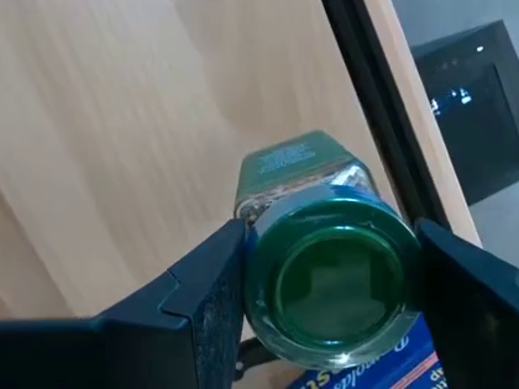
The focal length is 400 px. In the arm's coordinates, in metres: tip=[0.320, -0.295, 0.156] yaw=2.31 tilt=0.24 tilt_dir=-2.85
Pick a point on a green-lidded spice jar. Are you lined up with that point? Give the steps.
Green-lidded spice jar: at (333, 273)
Where the gripper would land: (331, 237)
Error right in the picture ~ -0.004 m
Error up in the picture ~ -0.002 m
Picture right, in the arm's axes = (cos(yaw), sin(yaw)) = (cos(2.31), sin(2.31)) = (-0.674, 0.739)
Picture up, in the arm's axes = (-sin(yaw), cos(yaw)) = (-0.739, -0.674)
Move = error right * picture right + error up * picture up = -0.004 * (-0.674, 0.739) + (-0.002) * (-0.739, -0.674) = (0.004, -0.002) m
New position = tip + move = (0.320, -0.295) + (0.004, -0.002) = (0.324, -0.297) m
Length of the move = sqrt(0.004**2 + (-0.002)**2) = 0.004 m
Lined up (within 0.02 m)? 0.004 < 0.02, so yes
